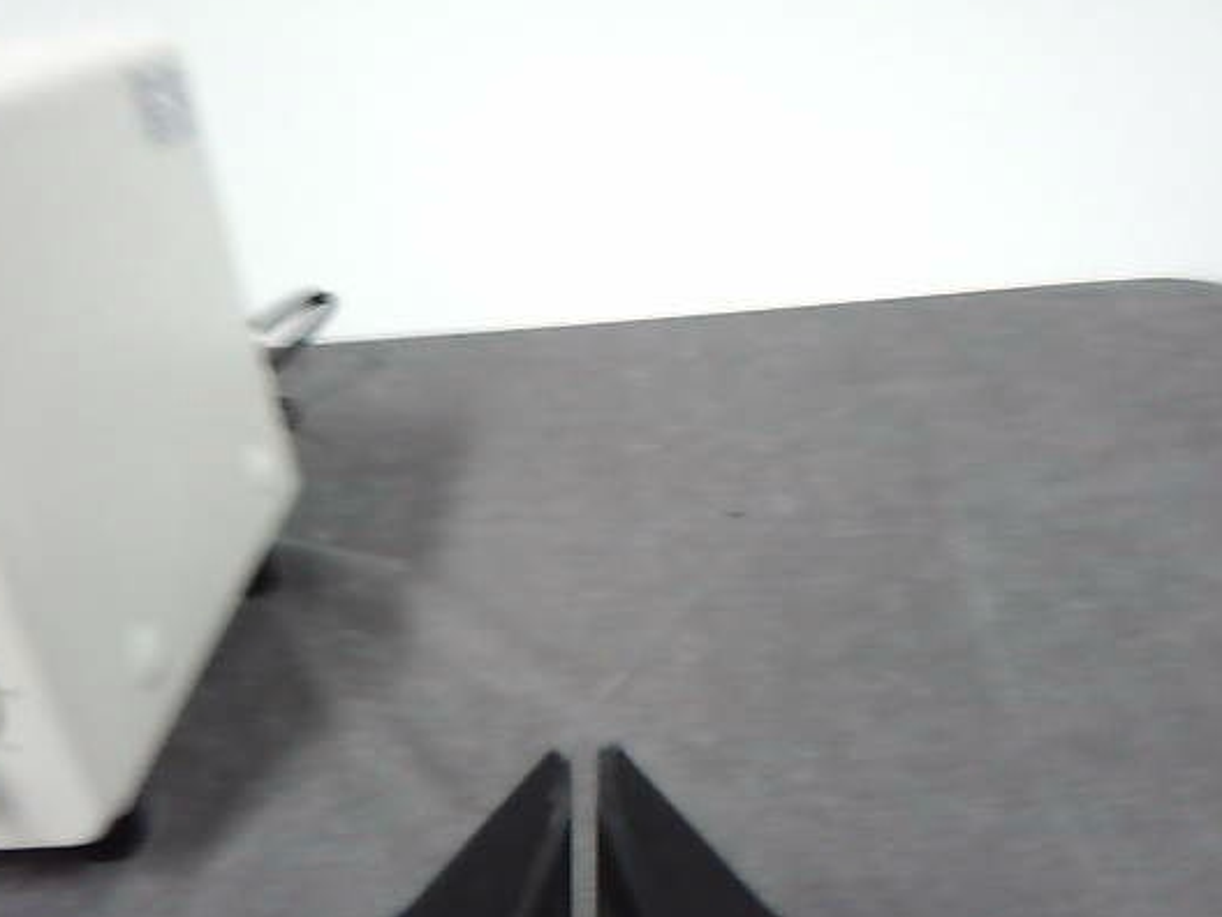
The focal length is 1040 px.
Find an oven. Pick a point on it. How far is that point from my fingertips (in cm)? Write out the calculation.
Where the fingertips would meet: at (586, 784), depth ≈ 12.3 cm
Oven: at (28, 448), depth ≈ 23.8 cm
Ahead = object depth - fingertip depth = 23.8 - 12.3 = 11.5 cm
Right of the fingertips ≈ -12.6 cm
Down from the fingertips ≈ -4.9 cm
Total distance = √(ahead² + right² + down²) = √(11.5² + (-12.6)² + (-4.9)²) = 17.7 cm
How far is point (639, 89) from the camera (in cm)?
61.0
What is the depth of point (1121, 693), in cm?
33.2
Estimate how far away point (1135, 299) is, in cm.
65.8
